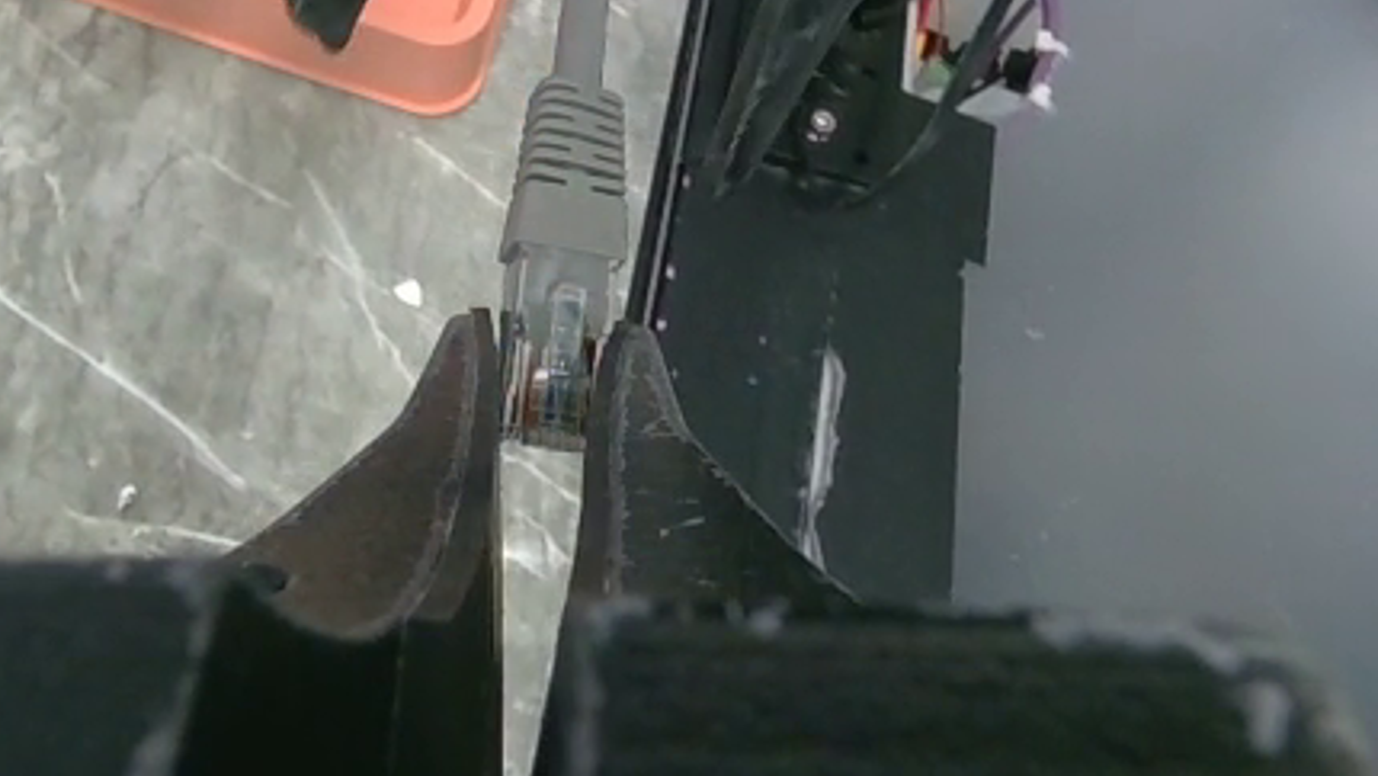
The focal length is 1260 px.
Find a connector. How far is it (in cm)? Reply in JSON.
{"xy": [568, 213], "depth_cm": 14.3}
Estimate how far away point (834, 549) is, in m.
0.414
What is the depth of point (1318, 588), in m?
0.460
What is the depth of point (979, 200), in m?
0.494
